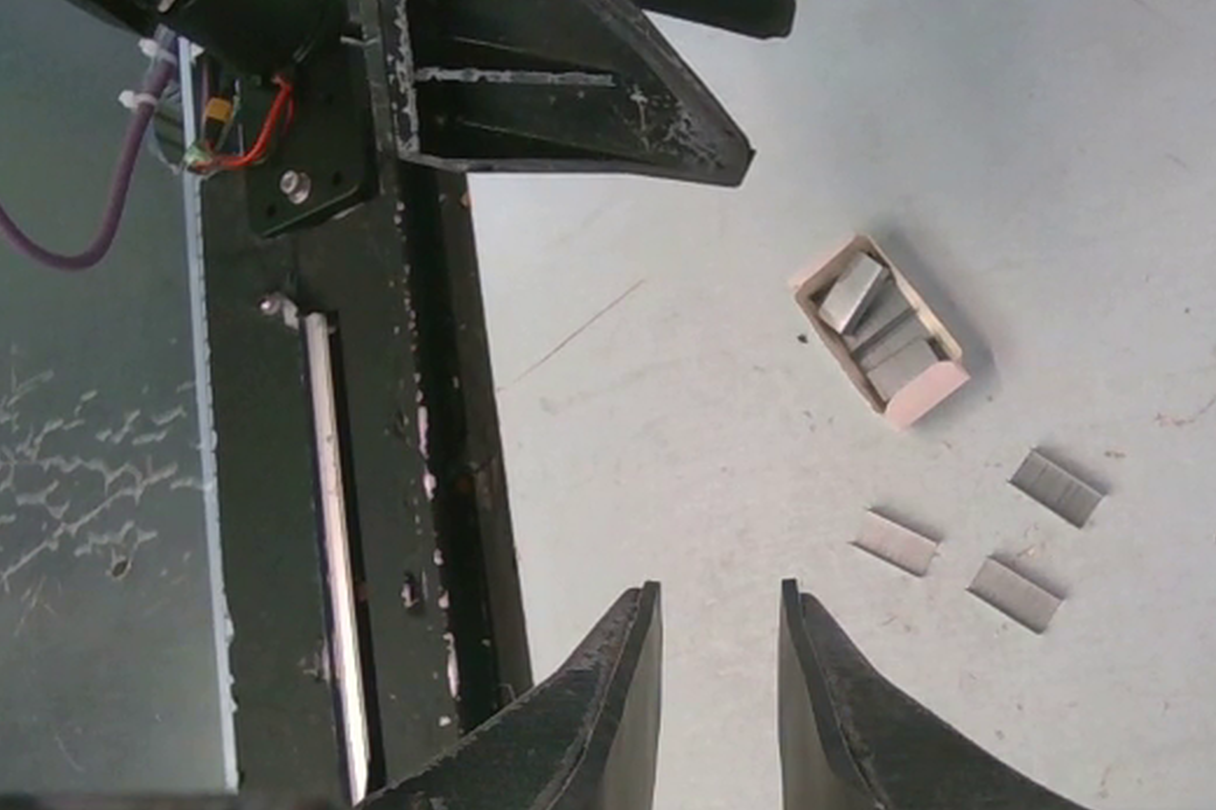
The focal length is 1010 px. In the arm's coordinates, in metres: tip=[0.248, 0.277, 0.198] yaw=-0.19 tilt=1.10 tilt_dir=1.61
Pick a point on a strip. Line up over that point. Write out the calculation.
Strip: pixel (1004, 589)
Going straight down, the gripper lands at: (955, 637)
Error right in the image ≈ 0.016 m
Error up in the image ≈ 0.014 m
Image right, in the arm's axes = (cos(yaw), sin(yaw)) = (cos(-0.19), sin(-0.19)) = (0.982, -0.189)
Image up, in the arm's axes = (-sin(yaw), cos(yaw)) = (0.189, 0.982)
Move = error right · image right + error up · image up = 0.016 · (0.982, -0.189) + 0.014 · (0.189, 0.982) = (0.018, 0.011) m
Target = tip + move = (0.248, 0.277) + (0.018, 0.011) = (0.266, 0.288) m
Distance to move = √(0.018² + 0.011²) = 0.021 m
Lined up before moving (within 0.02 m)? 0.021 ≥ 0.02, so no
